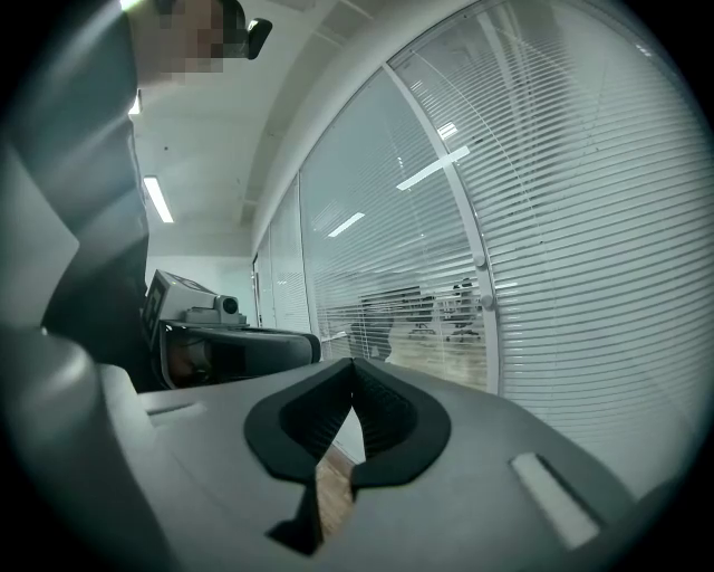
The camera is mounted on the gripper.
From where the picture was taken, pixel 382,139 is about 0.57 meters away.
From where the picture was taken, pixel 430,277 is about 0.49 meters away.
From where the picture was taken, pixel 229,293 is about 2.80 meters away.
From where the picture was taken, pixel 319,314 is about 1.03 meters away.
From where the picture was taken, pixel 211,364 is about 0.08 meters away.
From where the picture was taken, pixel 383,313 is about 0.65 meters away.
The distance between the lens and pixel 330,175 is 0.86 meters.
